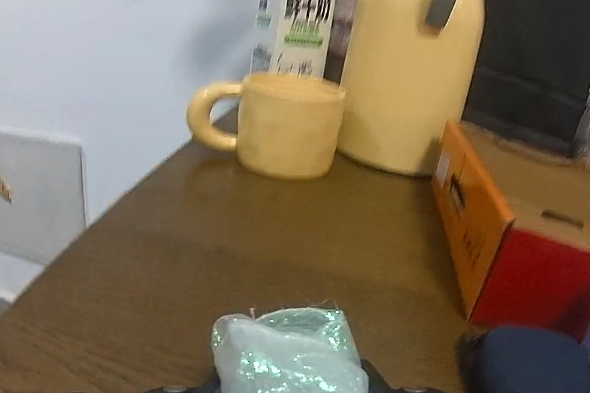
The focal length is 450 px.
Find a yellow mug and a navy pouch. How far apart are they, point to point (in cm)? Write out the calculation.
Yellow mug: at (288, 128), depth: about 37.3 cm
Navy pouch: at (534, 375), depth: about 18.7 cm
Gap across the image: about 20.5 cm
Depth gap = 37.3 - 18.7 = 18.6 cm
Distance = sqrt(gap across the image^2 + depth gap^2) = sqrt(20.5^2 + 18.6^2) = 27.7 cm
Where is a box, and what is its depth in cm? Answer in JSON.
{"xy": [480, 213], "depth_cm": 26.9}
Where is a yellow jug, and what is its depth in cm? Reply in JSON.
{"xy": [414, 62], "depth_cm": 39.2}
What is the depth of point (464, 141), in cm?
34.3
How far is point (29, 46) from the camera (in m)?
0.700
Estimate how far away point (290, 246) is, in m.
0.304
